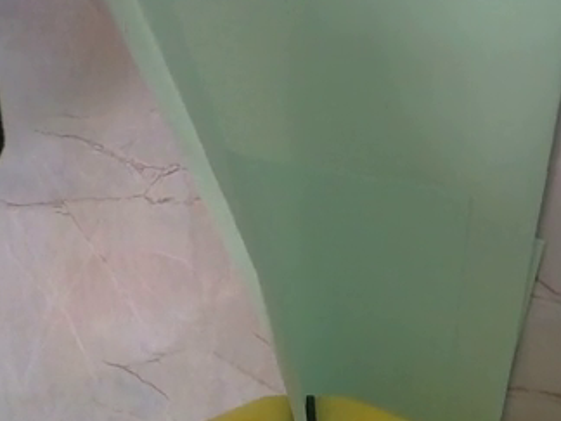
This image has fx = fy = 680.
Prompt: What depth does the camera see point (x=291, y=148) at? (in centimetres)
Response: The camera is 11.1 centimetres from point (x=291, y=148).

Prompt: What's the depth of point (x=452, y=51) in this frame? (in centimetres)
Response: 9.1 centimetres from the camera.

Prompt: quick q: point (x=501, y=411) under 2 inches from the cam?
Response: No.

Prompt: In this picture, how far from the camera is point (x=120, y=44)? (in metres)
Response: It's about 0.137 metres away.

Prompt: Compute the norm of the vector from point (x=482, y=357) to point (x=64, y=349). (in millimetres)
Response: It's about 95 millimetres.

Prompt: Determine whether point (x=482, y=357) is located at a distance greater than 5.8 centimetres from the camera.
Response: Yes.

